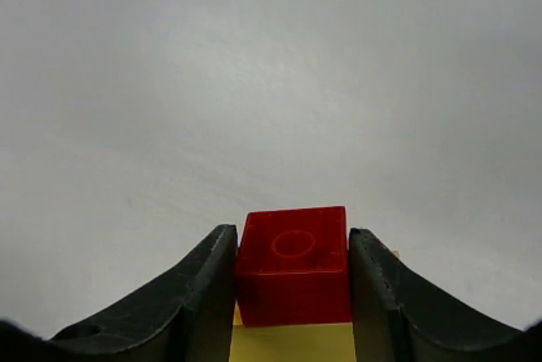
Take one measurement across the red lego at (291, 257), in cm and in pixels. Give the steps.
Real size ≈ 3.4 cm
Edge pixels: (289, 210), (294, 324)
Size in the image = sqrt((294 - 289)^2 + (324 - 210)^2) = 114 px
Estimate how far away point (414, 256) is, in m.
0.281
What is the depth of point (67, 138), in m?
0.324
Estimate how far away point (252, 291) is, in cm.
13.6
